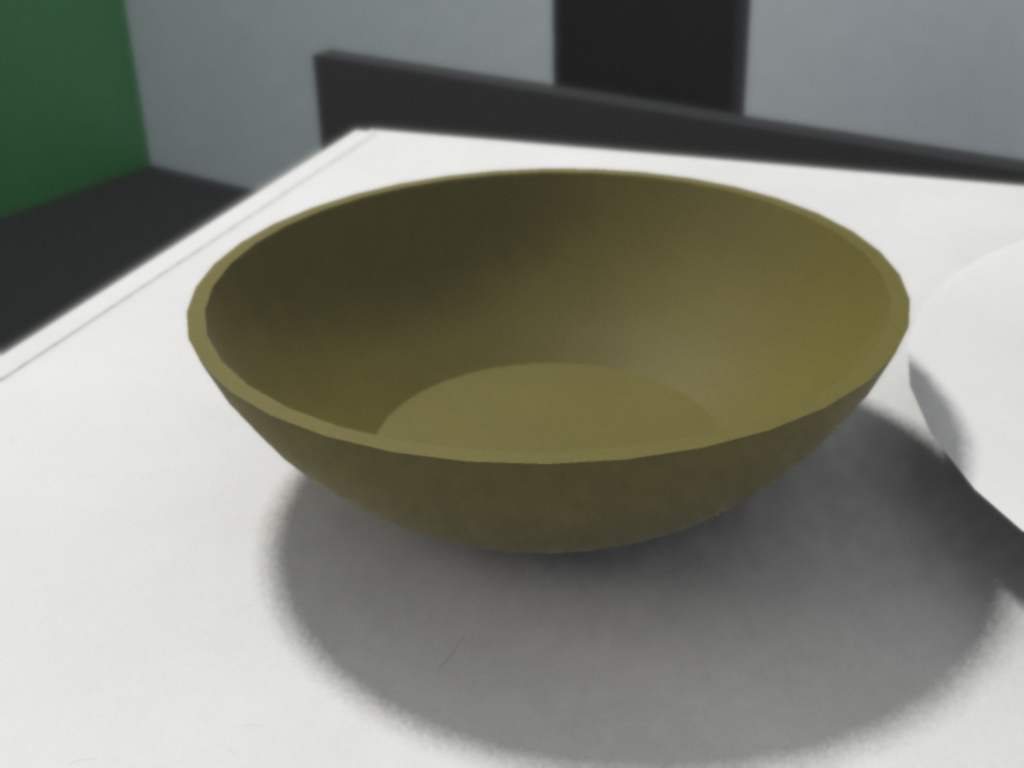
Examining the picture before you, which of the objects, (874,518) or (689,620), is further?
(874,518)

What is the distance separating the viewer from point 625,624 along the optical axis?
196 mm

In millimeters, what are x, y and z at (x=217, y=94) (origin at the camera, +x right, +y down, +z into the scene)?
(-864, -850, 3826)

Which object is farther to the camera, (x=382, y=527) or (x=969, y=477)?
(x=382, y=527)

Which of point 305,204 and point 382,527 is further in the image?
point 305,204

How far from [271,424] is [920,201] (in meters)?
0.23

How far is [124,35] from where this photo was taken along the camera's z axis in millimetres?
3934

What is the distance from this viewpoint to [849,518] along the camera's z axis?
22.0 cm

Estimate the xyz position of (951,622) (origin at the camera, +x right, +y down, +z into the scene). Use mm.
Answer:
(66, 36, 195)

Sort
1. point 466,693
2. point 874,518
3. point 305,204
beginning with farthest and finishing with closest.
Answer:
point 305,204 → point 874,518 → point 466,693

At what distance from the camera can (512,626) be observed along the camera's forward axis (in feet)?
0.65

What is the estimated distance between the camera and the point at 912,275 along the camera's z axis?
1.016ft

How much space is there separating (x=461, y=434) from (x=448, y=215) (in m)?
0.05

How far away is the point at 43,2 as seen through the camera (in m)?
3.68

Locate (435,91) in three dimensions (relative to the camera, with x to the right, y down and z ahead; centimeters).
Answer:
(-5.3, -20.4, 90.9)

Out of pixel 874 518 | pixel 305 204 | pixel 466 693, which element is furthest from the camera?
pixel 305 204

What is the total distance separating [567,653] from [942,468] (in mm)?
84

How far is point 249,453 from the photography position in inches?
9.62

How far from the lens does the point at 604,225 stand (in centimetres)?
27.1

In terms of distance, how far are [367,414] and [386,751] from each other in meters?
0.08

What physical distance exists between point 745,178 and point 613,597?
20.2 cm

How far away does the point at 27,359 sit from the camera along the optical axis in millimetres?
281

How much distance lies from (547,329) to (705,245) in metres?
0.04
